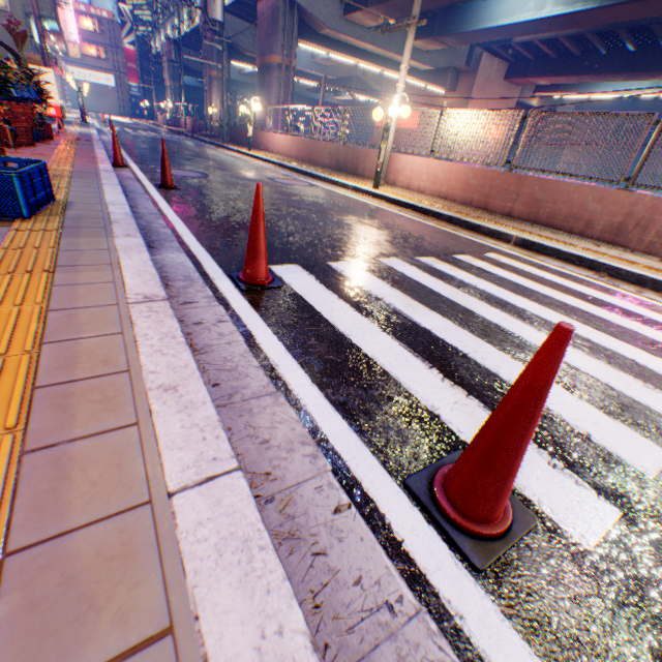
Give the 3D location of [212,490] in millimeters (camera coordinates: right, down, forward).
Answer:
(-374, 505, 1045)

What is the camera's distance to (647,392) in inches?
93.1

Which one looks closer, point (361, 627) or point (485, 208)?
point (361, 627)

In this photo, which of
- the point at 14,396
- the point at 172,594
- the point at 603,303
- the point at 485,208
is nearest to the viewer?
the point at 172,594

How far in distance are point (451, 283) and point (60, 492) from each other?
149 inches

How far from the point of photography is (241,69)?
47.7 metres

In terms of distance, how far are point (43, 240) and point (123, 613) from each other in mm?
2966

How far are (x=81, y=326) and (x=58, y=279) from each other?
68 cm

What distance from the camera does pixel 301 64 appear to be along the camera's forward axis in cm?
3284

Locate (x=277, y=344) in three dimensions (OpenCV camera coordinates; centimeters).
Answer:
(-36, 9, 221)

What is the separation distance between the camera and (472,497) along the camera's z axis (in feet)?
4.04

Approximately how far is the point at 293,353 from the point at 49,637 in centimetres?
157

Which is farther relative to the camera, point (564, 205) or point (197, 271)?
point (564, 205)

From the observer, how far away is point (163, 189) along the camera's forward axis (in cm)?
631

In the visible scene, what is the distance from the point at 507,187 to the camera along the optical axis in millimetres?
8164

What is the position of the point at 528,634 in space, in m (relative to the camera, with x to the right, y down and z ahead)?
(0.60, 0.93, 1.01)

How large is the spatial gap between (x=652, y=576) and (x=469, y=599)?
0.76 metres

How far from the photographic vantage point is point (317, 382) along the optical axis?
6.33 ft

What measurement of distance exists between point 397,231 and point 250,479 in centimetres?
557

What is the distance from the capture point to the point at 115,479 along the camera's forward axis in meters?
1.03

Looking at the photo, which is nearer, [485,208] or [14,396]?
[14,396]

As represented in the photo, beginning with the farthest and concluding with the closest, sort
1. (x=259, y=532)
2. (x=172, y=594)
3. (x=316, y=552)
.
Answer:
1. (x=316, y=552)
2. (x=259, y=532)
3. (x=172, y=594)

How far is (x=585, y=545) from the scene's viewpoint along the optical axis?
1292 millimetres
